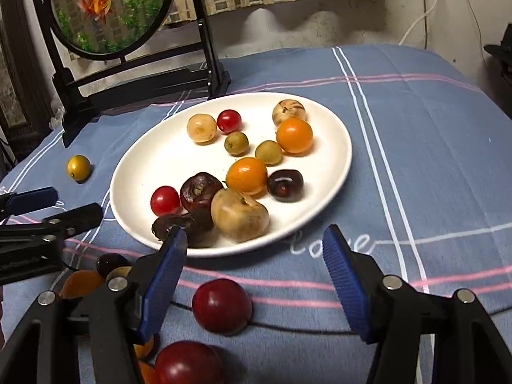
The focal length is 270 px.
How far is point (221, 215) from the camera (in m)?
0.197
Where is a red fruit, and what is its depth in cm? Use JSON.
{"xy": [222, 307], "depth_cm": 14.4}
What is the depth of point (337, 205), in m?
0.226
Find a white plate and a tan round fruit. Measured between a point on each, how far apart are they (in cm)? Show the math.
White plate: pixel (164, 155), depth ≈ 33.1 cm
Tan round fruit: pixel (287, 108), depth ≈ 31.1 cm
Gap across the image ≈ 16.4 cm
Depth gap = 33.1 - 31.1 = 2.0 cm
Distance = sqrt(gap across the image^2 + depth gap^2) = sqrt(16.4^2 + 2.0^2) = 16.5 cm
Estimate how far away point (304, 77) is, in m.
0.430
